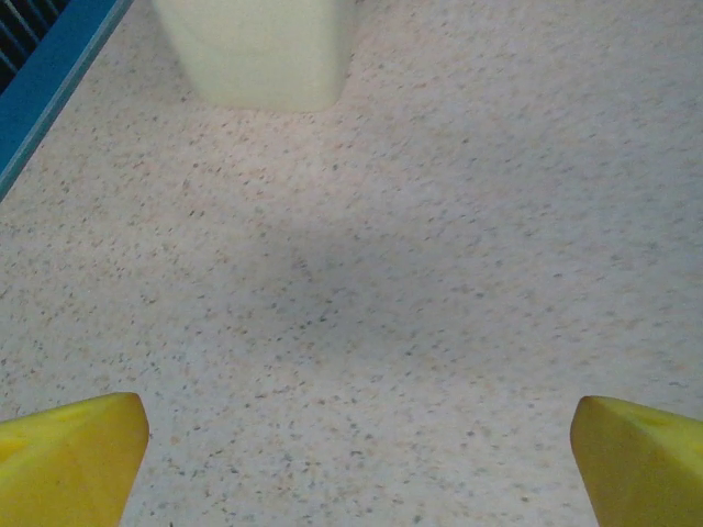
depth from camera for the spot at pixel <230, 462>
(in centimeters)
~21.9 centimeters
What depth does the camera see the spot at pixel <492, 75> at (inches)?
~13.1 inches
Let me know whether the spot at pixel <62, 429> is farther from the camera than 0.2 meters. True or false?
false
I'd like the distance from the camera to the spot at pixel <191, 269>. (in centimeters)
~26.6 centimeters
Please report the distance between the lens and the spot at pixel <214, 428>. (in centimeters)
~22.6 centimeters
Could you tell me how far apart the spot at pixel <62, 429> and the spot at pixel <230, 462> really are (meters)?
~0.164 meters
